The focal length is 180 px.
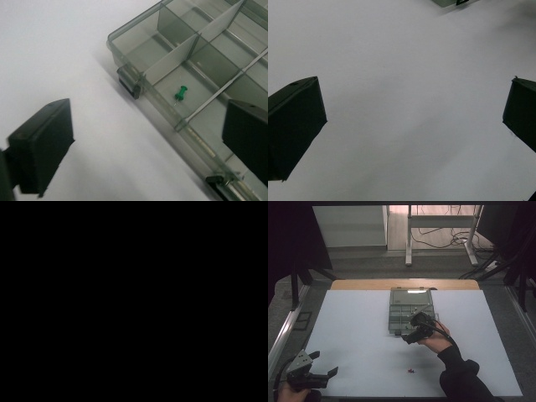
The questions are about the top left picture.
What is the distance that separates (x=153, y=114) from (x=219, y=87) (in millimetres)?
71

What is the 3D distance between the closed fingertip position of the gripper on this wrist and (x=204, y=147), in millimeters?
51

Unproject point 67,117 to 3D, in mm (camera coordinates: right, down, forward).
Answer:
(-32, 8, 88)

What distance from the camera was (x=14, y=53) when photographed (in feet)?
0.665

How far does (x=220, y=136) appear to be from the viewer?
0.168 m

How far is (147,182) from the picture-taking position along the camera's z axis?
0.511 ft

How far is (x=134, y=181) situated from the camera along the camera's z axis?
15.6 centimetres

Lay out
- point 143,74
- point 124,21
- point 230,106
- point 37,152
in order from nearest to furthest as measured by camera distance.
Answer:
point 37,152, point 230,106, point 143,74, point 124,21

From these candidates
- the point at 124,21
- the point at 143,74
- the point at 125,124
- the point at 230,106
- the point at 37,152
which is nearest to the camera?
the point at 37,152

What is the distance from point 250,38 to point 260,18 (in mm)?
33

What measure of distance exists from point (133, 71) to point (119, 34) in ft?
0.136

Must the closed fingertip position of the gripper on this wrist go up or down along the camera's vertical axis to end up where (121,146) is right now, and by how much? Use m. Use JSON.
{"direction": "down", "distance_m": 0.035}

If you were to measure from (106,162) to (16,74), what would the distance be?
0.448ft

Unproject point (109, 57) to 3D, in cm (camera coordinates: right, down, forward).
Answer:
(-2.7, -4.7, 19.9)

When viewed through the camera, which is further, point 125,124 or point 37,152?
point 125,124

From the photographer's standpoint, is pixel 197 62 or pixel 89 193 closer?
pixel 89 193

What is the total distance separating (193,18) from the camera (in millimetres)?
214

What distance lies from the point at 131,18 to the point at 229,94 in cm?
13.8

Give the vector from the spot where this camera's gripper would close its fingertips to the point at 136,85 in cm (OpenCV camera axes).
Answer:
(-0.4, -1.9, 4.3)

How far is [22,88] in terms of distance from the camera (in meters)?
0.188

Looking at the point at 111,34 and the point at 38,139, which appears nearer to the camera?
the point at 38,139

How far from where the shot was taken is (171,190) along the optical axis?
15.3 cm

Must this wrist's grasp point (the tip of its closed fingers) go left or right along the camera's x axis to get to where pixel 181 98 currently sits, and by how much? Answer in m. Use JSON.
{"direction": "right", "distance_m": 0.039}

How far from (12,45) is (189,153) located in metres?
0.225

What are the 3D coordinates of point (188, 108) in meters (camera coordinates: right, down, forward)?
(0.052, 0.008, 0.176)

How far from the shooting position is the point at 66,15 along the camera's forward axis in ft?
0.721

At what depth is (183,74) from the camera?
7.44 inches
